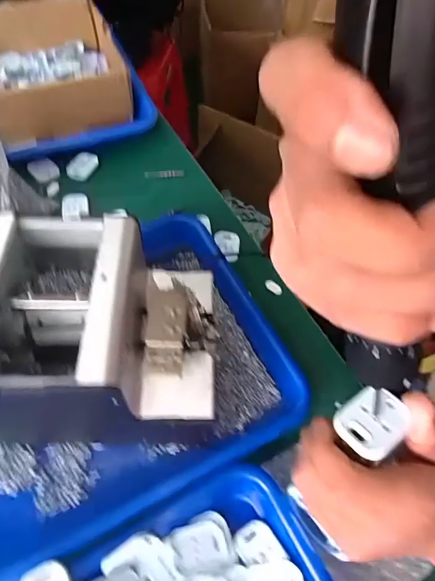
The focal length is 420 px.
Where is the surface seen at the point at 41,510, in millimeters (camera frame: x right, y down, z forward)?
(-135, 168, 318)

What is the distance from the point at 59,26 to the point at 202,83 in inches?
42.34

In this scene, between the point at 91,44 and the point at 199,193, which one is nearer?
the point at 199,193

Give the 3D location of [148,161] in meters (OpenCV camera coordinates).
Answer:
(-0.088, -0.163, 0.529)

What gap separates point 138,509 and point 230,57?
62.98 inches

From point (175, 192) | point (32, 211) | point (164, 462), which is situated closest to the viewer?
point (164, 462)

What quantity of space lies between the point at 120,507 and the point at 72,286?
17.1 centimetres

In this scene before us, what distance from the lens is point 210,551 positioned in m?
0.306

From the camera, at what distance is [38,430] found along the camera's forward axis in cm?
34.9

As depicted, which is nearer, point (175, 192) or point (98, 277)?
point (98, 277)

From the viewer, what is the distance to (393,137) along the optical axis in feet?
0.322

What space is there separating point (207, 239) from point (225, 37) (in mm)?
1348

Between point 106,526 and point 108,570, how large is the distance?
0.027m

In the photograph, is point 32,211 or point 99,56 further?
point 99,56

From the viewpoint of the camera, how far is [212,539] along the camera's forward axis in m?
0.312

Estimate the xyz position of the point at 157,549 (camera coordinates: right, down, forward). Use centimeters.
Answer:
(-4.4, 18.9, 30.5)

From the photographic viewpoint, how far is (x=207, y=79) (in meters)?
1.563

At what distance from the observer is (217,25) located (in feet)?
6.345

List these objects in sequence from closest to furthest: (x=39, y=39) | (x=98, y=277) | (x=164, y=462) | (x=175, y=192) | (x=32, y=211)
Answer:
(x=98, y=277)
(x=164, y=462)
(x=32, y=211)
(x=175, y=192)
(x=39, y=39)

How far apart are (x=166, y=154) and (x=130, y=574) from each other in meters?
0.445

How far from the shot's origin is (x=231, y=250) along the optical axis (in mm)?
465

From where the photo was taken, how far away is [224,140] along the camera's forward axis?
1.033m

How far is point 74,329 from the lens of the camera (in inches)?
10.89
